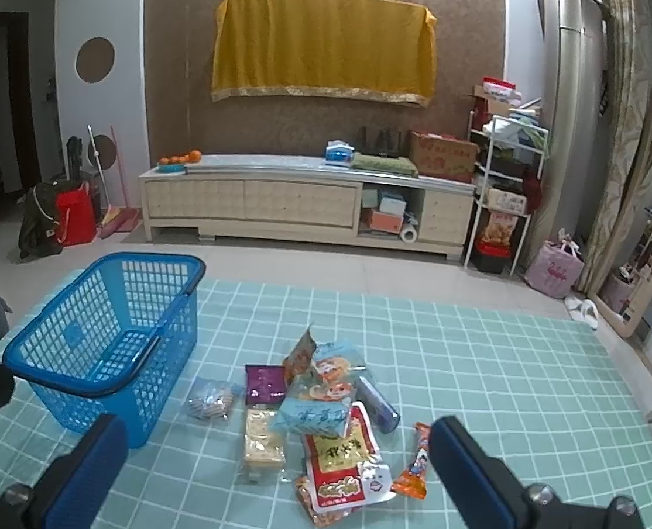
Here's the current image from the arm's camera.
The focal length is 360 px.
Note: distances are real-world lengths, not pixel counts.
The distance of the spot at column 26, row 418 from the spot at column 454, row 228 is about 1.85 m.
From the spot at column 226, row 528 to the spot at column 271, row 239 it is 1.68 m.
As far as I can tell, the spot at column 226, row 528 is 0.26 m from the camera.
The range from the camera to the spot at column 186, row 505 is 0.27 m.
